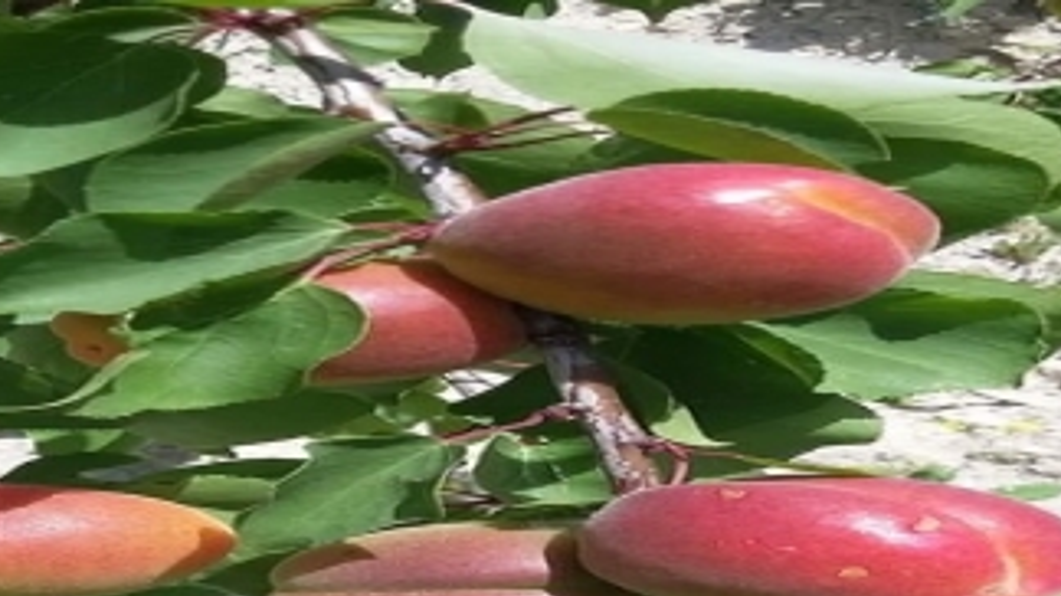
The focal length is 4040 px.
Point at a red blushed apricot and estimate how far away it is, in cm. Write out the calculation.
Location: (689, 243)
Opposite edges: (427, 250), (938, 237)
Span in the image = sqrt((938 - 427)**2 + (250 - 237)**2) = 511 px
Physical span ~ 5.3 cm
Depth = focal length * physical span / span in the image = 4040 * 5.3 / 511 = 41.9 cm
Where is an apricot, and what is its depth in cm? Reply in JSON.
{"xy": [836, 551], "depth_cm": 39.5}
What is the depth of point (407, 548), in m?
0.437
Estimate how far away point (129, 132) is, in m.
0.451
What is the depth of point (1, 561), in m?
0.449
